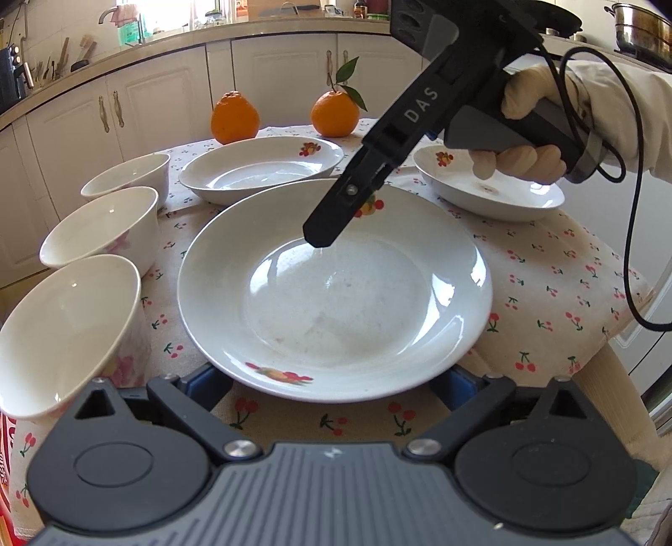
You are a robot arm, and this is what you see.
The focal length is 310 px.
**Please verify whether the lens is less than 2000 millimeters from the spot at [303, 26].**
Yes.

**How far apart are the spot at [303, 26] and the spot at [533, 186] in real space, point to point?**
955 millimeters.

**Please give distance of the spot at [443, 87] from the spot at [413, 63].**
1239 millimeters.

**How far back from the lens is the spot at [126, 67]?**
691 millimeters.

**Is the spot at [458, 137] farther from the camera than the spot at [443, 87], or is it the other way around?**
The spot at [458, 137].

**In this image, which is closer: the spot at [533, 186] or the spot at [362, 479]?**
The spot at [362, 479].

